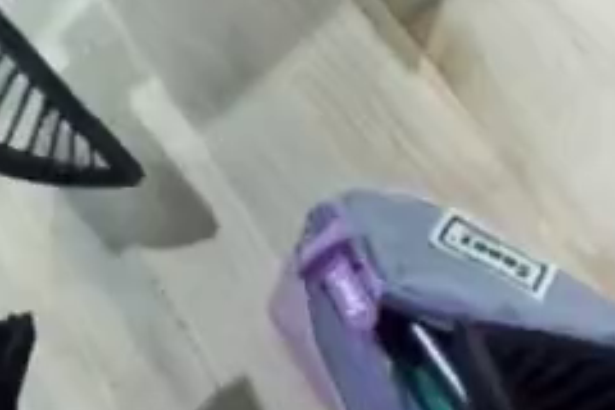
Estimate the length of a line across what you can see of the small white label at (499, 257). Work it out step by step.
Physical size ≈ 3.9 cm
Endpoints: (436, 225), (550, 283)
Size in the image = √((550 − 436)² + (283 − 225)²) = 128 px
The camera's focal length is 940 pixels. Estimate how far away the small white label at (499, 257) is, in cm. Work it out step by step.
Distance from the camera = focal length × physical size ÷ size in the image = 940 × 3.9 ÷ 128 = 28.6 cm
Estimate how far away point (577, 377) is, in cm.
15.0
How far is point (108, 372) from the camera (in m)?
0.379
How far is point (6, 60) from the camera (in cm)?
28.8
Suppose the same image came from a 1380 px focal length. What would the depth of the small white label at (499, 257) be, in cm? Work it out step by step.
Distance from the camera = focal length × physical size ÷ size in the image = 1380 × 3.9 ÷ 128 = 42.0 cm
